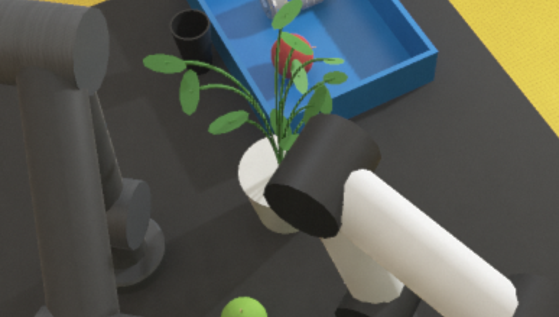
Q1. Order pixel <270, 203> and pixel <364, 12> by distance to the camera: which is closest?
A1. pixel <270, 203>

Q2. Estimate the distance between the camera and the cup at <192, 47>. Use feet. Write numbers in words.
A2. five feet

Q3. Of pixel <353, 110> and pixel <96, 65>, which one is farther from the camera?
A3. pixel <353, 110>

